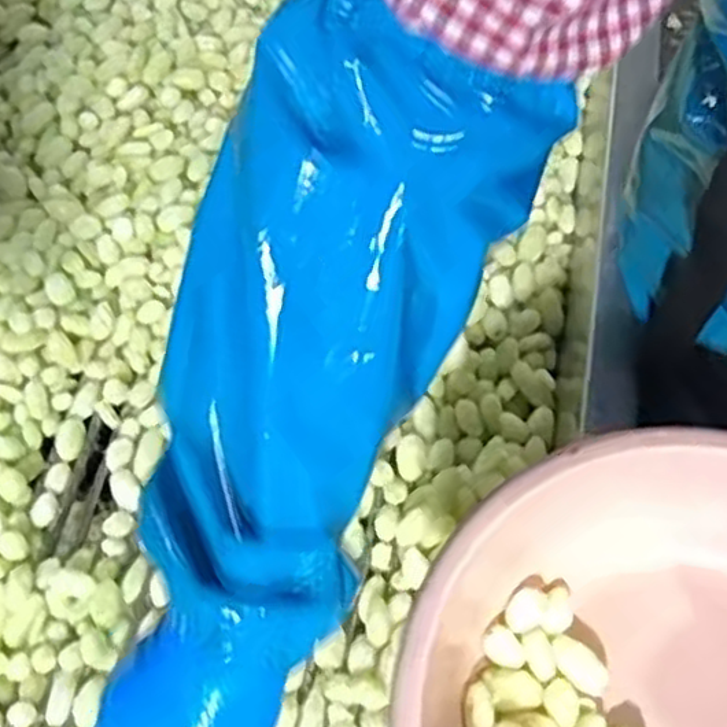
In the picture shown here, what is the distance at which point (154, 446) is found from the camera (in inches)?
23.06

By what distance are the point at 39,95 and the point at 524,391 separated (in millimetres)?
440

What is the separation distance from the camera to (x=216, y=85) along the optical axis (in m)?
0.681

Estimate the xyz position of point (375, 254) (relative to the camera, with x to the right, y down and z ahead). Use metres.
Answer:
(0.004, -0.044, 0.343)

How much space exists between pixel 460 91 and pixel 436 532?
30.5 centimetres

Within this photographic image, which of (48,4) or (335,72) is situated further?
(48,4)

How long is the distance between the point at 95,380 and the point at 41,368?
0.037 meters

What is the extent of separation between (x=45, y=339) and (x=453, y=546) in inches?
13.83

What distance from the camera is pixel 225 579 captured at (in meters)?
0.376

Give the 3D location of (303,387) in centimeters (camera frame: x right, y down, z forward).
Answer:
(-2.5, 0.8, 36.1)

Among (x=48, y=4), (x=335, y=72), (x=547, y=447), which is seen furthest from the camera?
(x=48, y=4)

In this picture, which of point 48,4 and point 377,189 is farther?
point 48,4

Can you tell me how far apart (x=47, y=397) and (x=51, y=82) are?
0.838ft

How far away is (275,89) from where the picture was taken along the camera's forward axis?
0.325 m

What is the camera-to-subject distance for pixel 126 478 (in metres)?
0.575

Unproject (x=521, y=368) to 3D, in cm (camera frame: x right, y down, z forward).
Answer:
(10.5, 0.1, 58.8)

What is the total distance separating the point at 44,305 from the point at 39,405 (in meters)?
0.071

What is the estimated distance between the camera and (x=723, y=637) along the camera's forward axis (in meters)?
0.427

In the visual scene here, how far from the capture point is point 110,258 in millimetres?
619

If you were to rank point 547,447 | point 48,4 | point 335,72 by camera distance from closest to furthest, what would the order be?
1. point 335,72
2. point 547,447
3. point 48,4

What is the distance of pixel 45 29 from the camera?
26.84 inches

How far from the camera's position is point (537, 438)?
562 mm
